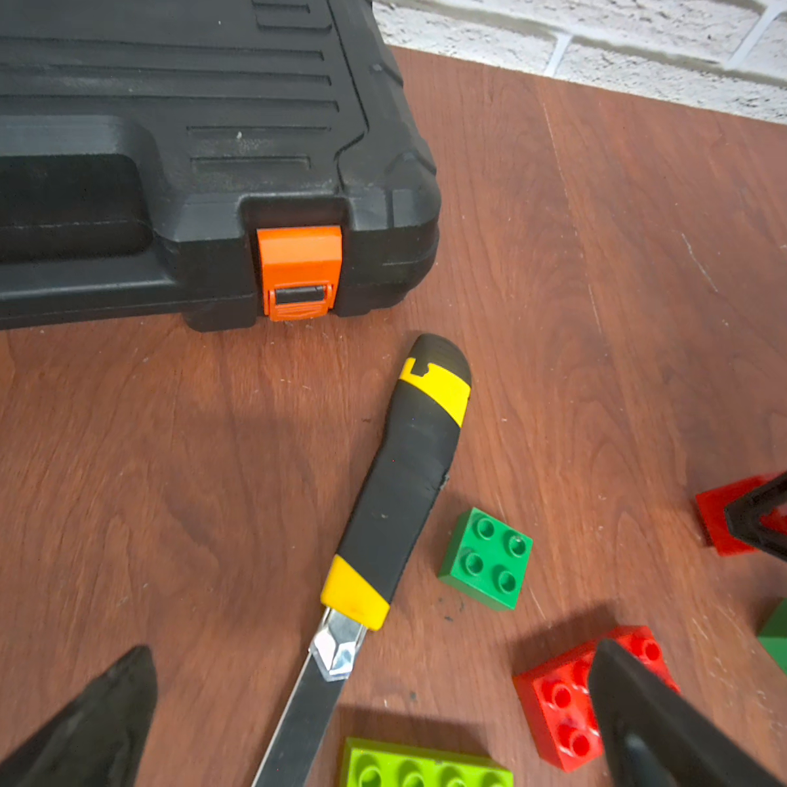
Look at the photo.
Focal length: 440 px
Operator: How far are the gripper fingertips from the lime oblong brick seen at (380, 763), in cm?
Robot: Looks like 9.9 centimetres.
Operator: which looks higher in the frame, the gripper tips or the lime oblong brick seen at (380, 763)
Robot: In the frame, the gripper tips appear higher than the lime oblong brick seen at (380, 763).
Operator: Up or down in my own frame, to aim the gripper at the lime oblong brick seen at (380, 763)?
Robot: Shift down.
